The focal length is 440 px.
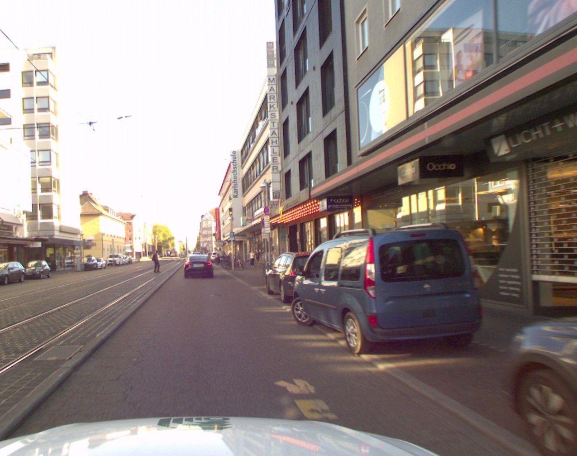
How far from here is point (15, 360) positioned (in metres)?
5.51

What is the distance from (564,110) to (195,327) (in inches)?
279

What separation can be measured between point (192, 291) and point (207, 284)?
155 inches

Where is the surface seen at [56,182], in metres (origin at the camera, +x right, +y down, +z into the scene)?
(-28.61, -5.62, 49.55)

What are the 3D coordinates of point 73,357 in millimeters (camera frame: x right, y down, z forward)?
(-3050, 1819, 5679)

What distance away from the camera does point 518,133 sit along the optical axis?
896 cm

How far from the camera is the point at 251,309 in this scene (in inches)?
459

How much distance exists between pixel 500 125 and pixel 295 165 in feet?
62.2

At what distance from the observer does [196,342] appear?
721cm

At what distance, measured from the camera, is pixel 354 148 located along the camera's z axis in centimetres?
1881

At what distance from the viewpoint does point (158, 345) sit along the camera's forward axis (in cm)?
691

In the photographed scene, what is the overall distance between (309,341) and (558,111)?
526 cm

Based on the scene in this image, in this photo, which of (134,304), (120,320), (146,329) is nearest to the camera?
(146,329)

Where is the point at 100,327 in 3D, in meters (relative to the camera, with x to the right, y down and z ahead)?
(-3.72, 1.93, 8.00)

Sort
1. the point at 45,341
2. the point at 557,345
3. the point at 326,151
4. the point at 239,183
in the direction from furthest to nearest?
the point at 239,183 → the point at 326,151 → the point at 45,341 → the point at 557,345

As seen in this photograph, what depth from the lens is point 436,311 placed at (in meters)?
6.59

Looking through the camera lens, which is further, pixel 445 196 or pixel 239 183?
pixel 239 183

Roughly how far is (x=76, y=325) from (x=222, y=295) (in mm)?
7284

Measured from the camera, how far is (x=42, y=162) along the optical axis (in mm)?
47938

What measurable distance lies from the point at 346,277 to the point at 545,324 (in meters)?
3.37

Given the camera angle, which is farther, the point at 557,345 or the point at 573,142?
the point at 573,142

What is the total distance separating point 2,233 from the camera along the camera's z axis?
33.8 meters

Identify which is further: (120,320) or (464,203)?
(464,203)
